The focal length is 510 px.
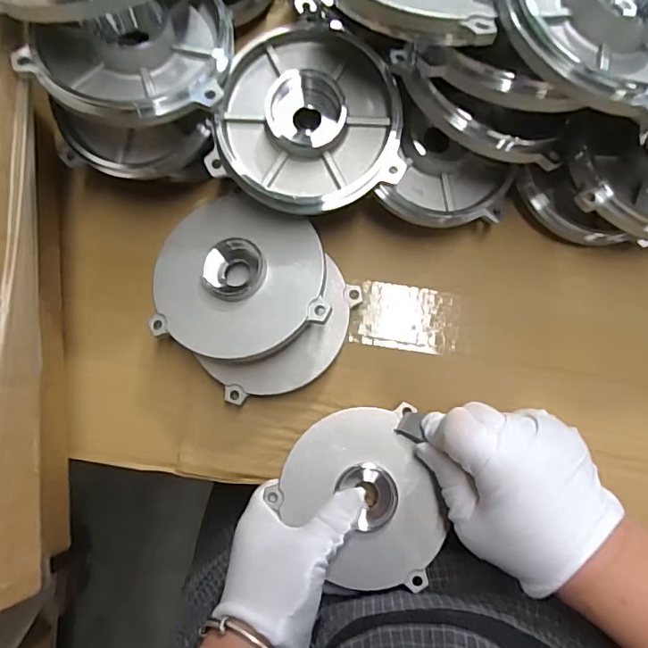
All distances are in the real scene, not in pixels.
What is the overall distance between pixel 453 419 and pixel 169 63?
264 millimetres

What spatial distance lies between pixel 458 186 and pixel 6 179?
0.871ft

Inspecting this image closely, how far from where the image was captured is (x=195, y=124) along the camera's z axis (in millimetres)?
323

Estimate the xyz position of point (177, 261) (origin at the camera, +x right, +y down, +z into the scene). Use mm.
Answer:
(-96, -41, 331)

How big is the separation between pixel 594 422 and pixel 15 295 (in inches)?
14.20

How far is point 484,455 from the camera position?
277 mm

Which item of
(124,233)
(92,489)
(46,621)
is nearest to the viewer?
(124,233)

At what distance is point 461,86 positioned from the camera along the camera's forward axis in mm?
274

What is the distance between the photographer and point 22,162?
0.282 metres

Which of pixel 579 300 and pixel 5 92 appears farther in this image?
pixel 579 300

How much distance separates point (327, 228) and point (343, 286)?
0.048 metres

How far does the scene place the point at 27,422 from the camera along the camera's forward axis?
26.1 cm

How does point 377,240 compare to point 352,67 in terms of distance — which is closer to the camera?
point 352,67

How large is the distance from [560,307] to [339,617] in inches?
9.93

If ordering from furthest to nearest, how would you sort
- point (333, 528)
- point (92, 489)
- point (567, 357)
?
point (92, 489), point (567, 357), point (333, 528)

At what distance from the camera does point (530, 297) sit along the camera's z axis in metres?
0.358

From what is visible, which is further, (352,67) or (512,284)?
(512,284)

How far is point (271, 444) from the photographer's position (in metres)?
0.360

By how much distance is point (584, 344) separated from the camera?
35.0 cm

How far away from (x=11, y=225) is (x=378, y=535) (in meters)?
0.282

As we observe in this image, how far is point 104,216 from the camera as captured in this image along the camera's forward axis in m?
0.391

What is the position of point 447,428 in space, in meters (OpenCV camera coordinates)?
(0.071, 0.060, 0.290)

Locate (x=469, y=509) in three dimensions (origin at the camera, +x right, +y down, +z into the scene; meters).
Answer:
(0.084, 0.107, 0.293)
